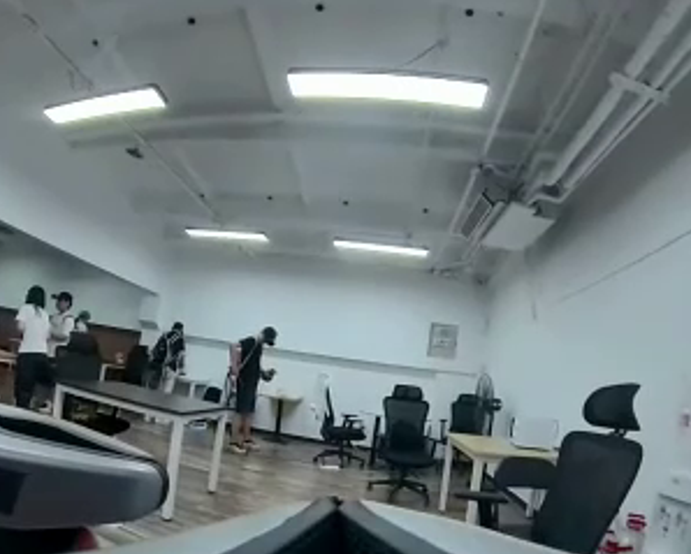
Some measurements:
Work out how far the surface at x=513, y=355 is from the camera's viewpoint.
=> The z-distance from the camera to the surface at x=513, y=355 is 4.0 metres.
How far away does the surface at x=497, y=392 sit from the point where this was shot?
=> Looking through the camera, the surface at x=497, y=392 is about 4.3 metres away.
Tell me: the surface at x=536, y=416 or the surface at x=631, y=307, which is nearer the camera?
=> Of the surface at x=536, y=416 and the surface at x=631, y=307, the camera is closer to the surface at x=631, y=307.
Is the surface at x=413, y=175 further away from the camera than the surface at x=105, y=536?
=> Yes.
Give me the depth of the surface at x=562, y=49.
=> The camera sees the surface at x=562, y=49 at a depth of 2.2 metres.
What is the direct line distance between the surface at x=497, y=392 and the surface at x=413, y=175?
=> Going straight from the surface at x=497, y=392 to the surface at x=413, y=175 covers 3.0 metres.
